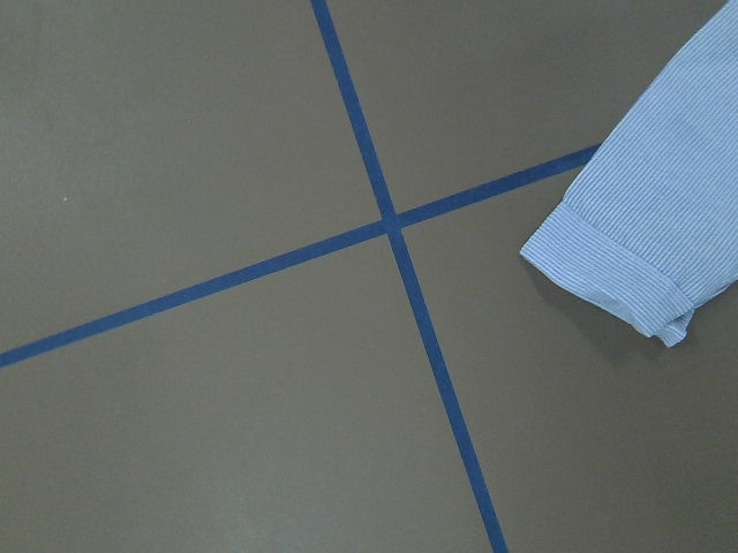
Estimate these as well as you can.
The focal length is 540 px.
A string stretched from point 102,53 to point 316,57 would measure 16 centimetres.
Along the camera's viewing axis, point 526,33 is 36 centimetres out.
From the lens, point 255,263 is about 38 centimetres away.
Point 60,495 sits 40 centimetres from the camera.
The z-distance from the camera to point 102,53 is 38 centimetres.
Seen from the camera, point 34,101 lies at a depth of 39 centimetres.
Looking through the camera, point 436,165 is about 36 centimetres away.
